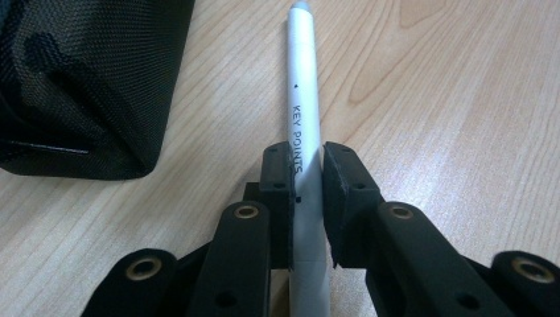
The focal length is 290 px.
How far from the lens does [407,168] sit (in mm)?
120

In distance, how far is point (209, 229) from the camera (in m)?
0.105

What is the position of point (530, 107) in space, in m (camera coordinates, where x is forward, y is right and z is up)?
(0.135, 0.119, 0.024)

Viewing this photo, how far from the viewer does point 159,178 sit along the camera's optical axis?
111 millimetres

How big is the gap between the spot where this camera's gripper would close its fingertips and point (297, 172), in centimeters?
1.8

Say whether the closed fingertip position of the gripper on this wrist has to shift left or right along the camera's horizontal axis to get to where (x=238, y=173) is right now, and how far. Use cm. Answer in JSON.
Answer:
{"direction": "left", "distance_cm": 2.6}

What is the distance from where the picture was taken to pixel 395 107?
131mm

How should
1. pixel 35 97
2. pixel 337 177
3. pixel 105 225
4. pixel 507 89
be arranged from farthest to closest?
pixel 507 89 > pixel 105 225 > pixel 337 177 > pixel 35 97

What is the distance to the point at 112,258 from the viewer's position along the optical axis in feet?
0.327

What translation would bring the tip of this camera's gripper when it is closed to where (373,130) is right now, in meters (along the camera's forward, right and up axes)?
(0.012, 0.031, 0.020)

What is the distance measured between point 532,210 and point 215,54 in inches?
5.99

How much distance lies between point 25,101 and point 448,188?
0.454 ft

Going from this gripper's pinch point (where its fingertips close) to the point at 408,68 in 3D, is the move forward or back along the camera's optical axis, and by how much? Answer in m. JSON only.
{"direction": "forward", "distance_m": 0.027}

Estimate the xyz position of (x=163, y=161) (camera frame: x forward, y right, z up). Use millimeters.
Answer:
(114, -47, -1)

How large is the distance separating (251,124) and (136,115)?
0.048m

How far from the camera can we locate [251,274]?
0.176ft

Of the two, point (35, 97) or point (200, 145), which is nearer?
point (35, 97)

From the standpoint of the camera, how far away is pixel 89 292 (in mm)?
95

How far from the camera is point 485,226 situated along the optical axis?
4.41 inches

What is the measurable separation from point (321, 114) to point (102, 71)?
0.278ft

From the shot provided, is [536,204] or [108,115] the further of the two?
[536,204]

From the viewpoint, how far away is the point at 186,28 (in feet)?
0.422

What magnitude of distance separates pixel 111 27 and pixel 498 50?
176mm

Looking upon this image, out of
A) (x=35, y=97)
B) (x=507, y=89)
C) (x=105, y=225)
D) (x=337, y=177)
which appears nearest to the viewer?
(x=35, y=97)

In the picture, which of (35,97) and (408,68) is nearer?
(35,97)

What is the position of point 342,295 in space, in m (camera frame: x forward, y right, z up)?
(0.092, 0.020, -0.044)

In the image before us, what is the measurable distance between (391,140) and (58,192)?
0.135 m
